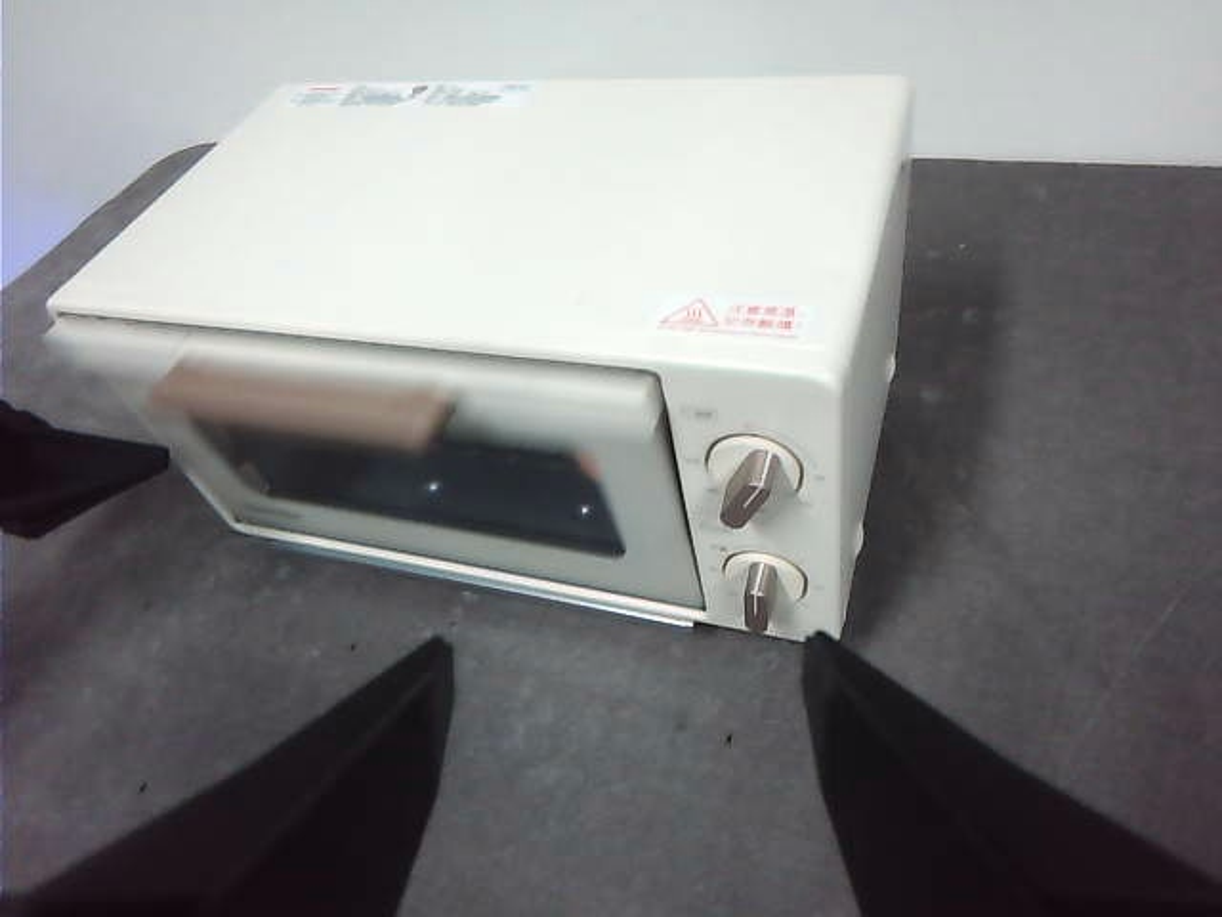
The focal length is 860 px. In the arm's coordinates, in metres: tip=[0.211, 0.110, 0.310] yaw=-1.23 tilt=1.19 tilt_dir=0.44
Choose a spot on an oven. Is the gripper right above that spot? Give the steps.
Oven: pixel (537, 230)
Where the gripper would land: below the image
Error right in the image ≈ -0.055 m
Error up in the image ≈ 0.261 m
Image right, in the arm's axes = (cos(yaw), sin(yaw)) = (cos(-1.23), sin(-1.23)) = (0.334, -0.942)
Image up, in the arm's axes = (-sin(yaw), cos(yaw)) = (0.942, 0.334)
Move = error right × image right + error up × image up = -0.055 × (0.334, -0.942) + 0.261 × (0.942, 0.334) = (0.227, 0.139) m
New position = tip + move = (0.211, 0.110) + (0.227, 0.139) = (0.438, 0.249) m
Length of the move = √(0.227² + 0.139²) = 0.266 m
Lined up (within 0.02 m)? 0.266 ≥ 0.02, so no
